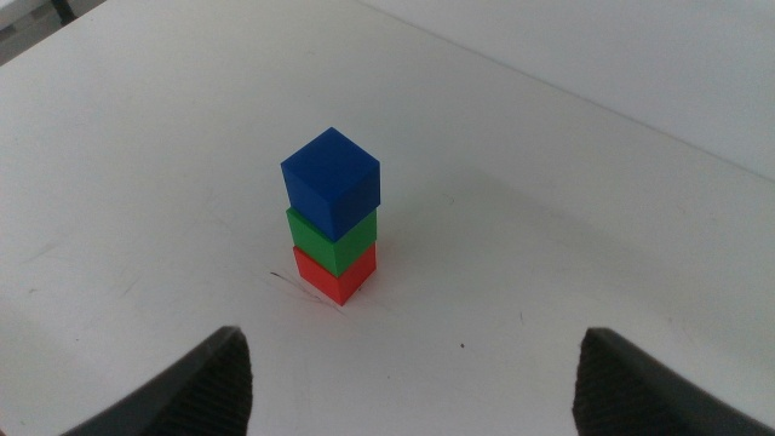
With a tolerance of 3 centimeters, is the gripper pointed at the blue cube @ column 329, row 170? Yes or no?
No
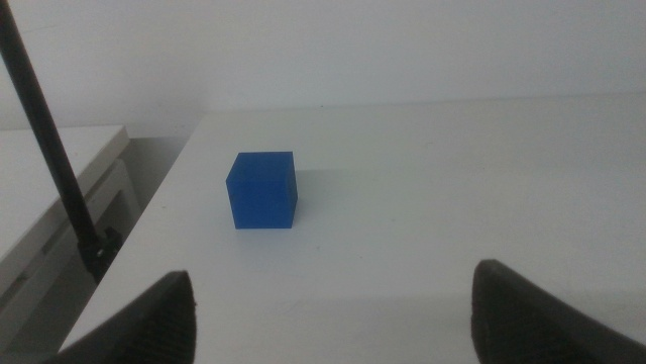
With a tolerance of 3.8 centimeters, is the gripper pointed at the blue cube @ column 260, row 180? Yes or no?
No
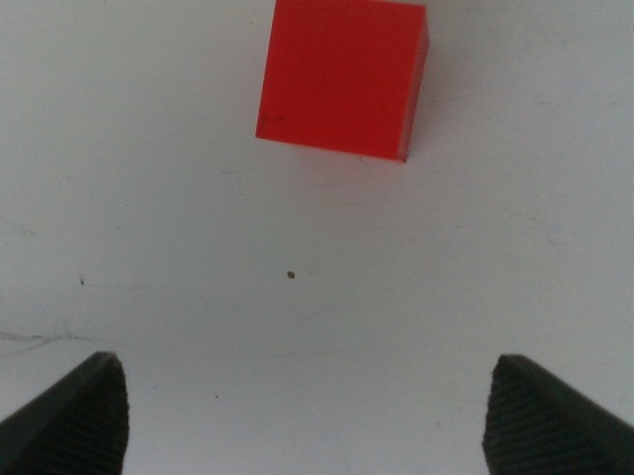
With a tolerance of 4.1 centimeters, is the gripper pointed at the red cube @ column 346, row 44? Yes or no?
No
